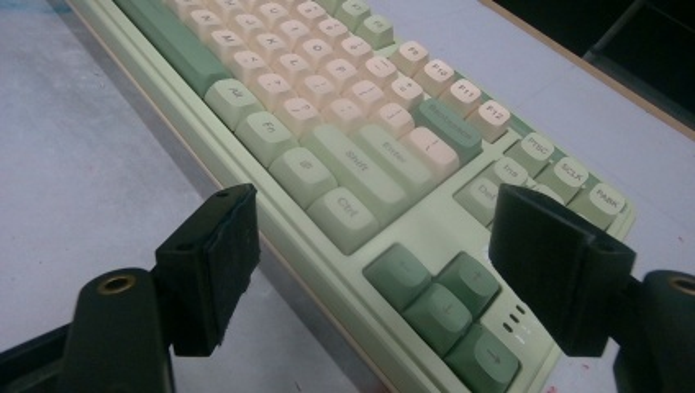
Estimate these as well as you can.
**Question:** If I drew a straight line from the point at (140, 107) to the arrow keys seen at (446, 298), how long would it be (centimeters)? A rough figure will do.
**Answer:** ~16 centimetres

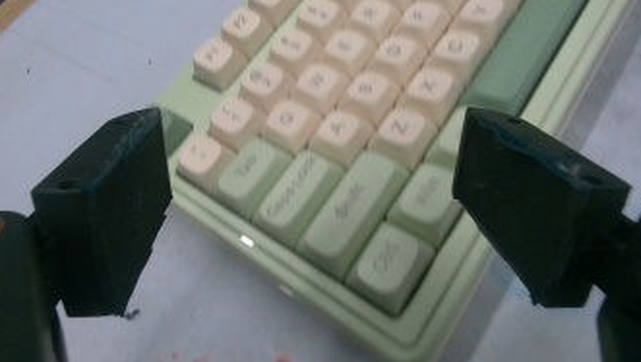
**Question:** If I drew a straight line from the keyboard seen at (345, 76) to the point at (244, 229), how long would it be (centimeters)? A rough figure will do.
**Answer:** ~7 centimetres

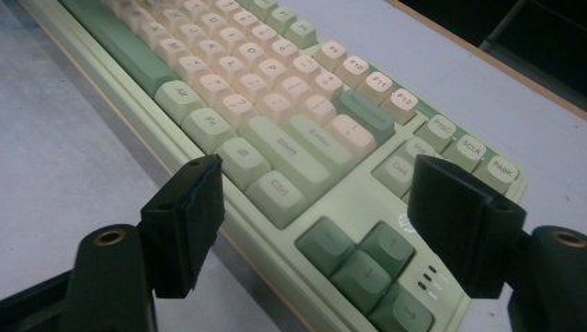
**Question:** If I drew a straight line from the arrow keys seen at (363, 266) to the point at (141, 105), how long would it be (centimeters)? A rough figure will do.
**Answer:** ~13 centimetres

